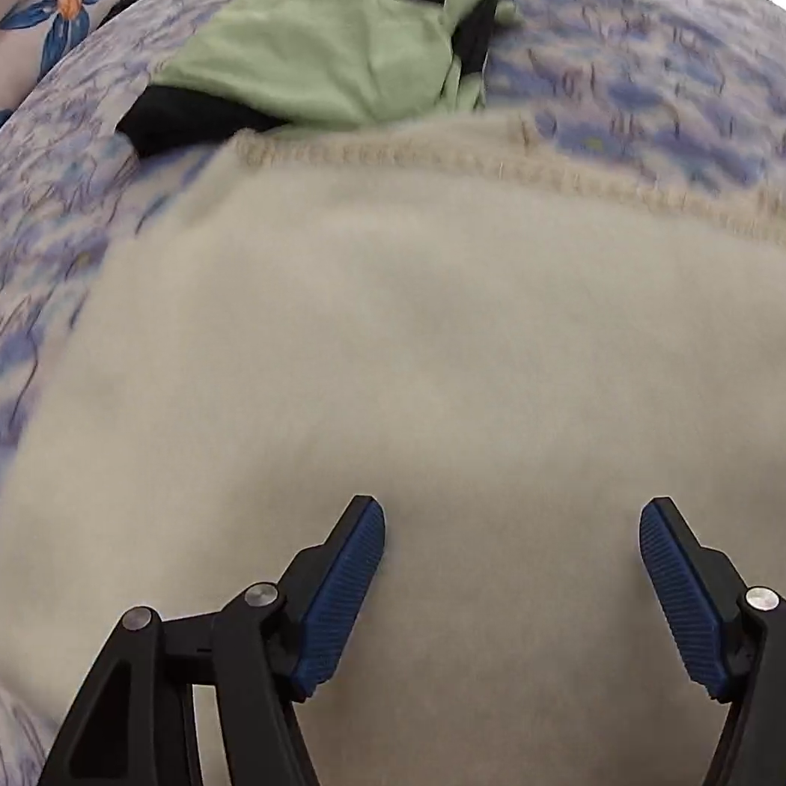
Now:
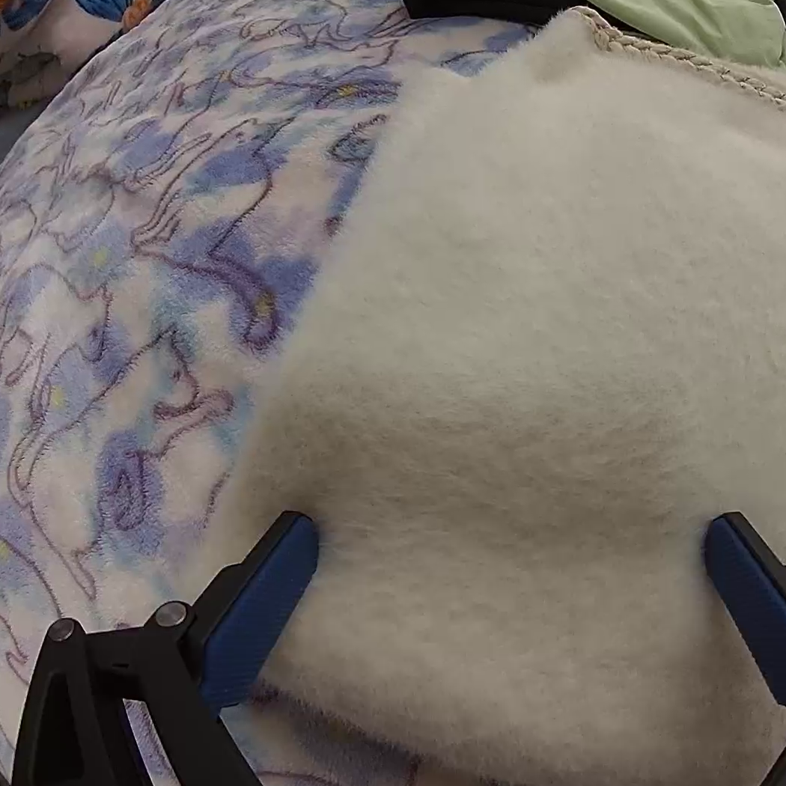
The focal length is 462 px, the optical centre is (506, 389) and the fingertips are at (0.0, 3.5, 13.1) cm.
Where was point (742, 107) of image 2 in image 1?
[358, 180]
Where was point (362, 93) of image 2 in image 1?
[91, 261]
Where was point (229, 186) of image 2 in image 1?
[14, 366]
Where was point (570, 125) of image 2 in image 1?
[199, 263]
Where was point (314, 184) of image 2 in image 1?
[59, 356]
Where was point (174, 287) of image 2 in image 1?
out of view
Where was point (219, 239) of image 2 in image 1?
[12, 414]
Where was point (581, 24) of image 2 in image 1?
[235, 151]
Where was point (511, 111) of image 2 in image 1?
[154, 267]
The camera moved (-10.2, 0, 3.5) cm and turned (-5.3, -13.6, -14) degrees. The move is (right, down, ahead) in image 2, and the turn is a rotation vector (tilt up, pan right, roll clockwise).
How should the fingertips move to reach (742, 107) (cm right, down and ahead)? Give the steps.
In image 1: (358, 180)
Lens distortion: too large to triangulate
Depth ≈ 15.6 cm
Right of the camera ≈ 10.4 cm
Down from the camera ≈ -12.4 cm
From the fingertips = (right, down, depth) - fingertips = (10.4, -12.4, 15.6) - (0.0, 3.5, 13.1) = (10.4, -15.9, 2.5) cm
Is that point where the fingertips would close? no
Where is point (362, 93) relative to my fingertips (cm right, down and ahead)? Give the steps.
In image 1: (91, 261)
Lens distortion: too large to triangulate
Depth ≈ 19.2 cm
Right of the camera ≈ -7.4 cm
Down from the camera ≈ -15.1 cm
From the fingertips = (right, down, depth) - fingertips = (-7.4, -15.1, 19.2) - (0.0, 3.5, 13.1) = (-7.4, -18.6, 6.1) cm
Is that point where the fingertips would close? no
